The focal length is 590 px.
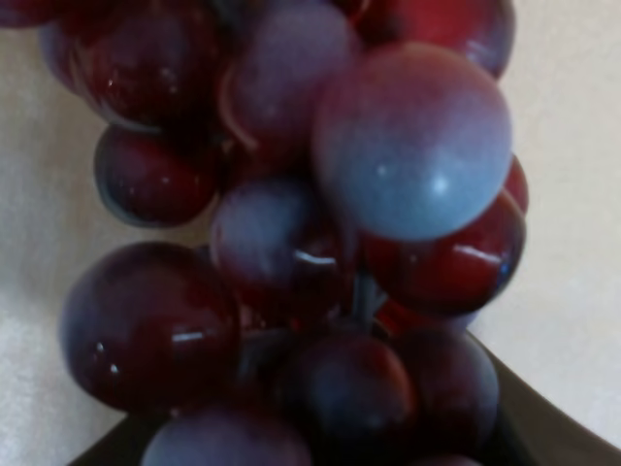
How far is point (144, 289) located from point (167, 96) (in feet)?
0.085

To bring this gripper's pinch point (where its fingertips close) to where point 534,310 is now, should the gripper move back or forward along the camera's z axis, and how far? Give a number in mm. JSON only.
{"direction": "forward", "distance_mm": 24}

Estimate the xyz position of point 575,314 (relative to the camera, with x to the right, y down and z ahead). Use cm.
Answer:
(6.5, 2.0, 14.7)

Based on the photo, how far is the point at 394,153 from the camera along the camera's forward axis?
6.5 centimetres

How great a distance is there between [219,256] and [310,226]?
1.3 cm

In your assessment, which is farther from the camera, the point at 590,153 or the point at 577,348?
the point at 577,348

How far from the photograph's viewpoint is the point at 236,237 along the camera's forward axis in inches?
3.15

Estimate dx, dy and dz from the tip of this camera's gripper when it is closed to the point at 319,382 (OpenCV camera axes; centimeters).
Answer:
(-0.3, -0.8, -4.0)

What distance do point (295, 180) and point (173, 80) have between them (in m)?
0.021

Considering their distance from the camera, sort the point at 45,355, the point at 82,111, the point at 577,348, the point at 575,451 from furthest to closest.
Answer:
1. the point at 577,348
2. the point at 45,355
3. the point at 82,111
4. the point at 575,451

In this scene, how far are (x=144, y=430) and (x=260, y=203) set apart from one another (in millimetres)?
36

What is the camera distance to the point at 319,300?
0.083 meters

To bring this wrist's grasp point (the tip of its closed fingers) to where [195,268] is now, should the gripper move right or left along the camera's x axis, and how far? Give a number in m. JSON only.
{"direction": "left", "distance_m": 0.020}

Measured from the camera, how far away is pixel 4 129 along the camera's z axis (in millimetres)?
107

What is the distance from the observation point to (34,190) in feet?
0.371

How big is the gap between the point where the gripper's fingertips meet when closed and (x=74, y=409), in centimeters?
6.2

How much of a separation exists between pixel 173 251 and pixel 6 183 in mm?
49

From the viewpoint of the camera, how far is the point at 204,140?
0.298ft

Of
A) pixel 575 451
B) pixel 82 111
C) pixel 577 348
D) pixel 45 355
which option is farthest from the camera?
pixel 577 348

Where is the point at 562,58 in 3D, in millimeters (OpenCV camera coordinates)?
(49, -34, 117)

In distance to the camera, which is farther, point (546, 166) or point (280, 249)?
point (546, 166)

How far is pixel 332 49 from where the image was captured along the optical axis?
0.250 feet

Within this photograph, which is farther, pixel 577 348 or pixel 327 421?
pixel 577 348

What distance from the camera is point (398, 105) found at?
0.066m

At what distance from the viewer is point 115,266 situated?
80 mm

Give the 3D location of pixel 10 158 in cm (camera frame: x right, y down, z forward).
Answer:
(-5.6, -1.4, 11.0)
